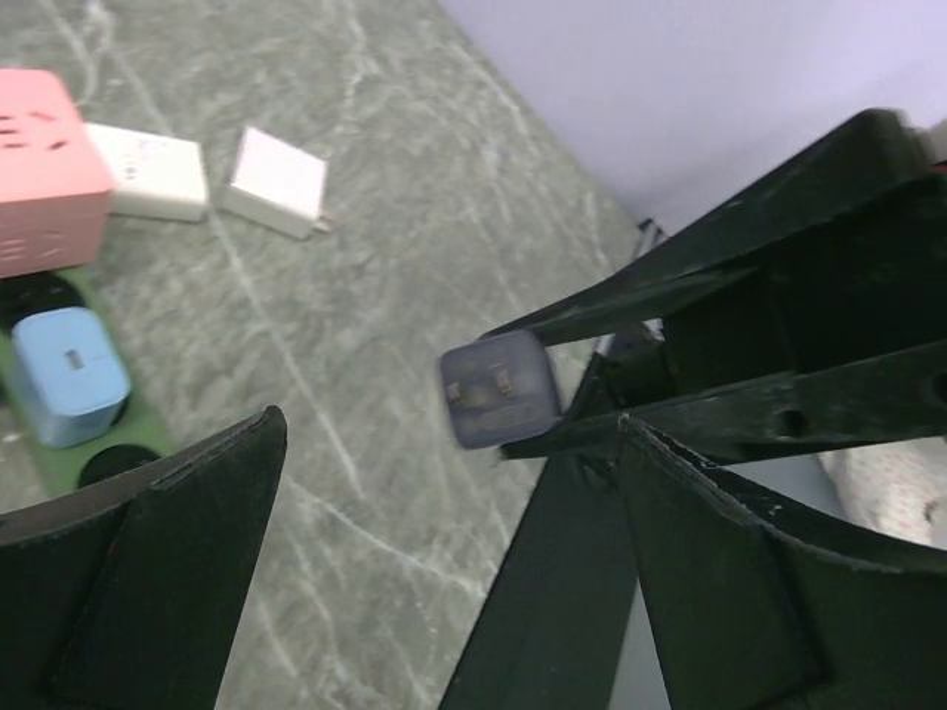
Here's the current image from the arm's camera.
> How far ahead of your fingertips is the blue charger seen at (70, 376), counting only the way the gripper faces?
48 millimetres
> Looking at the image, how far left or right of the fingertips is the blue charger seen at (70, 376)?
left: 144 millimetres
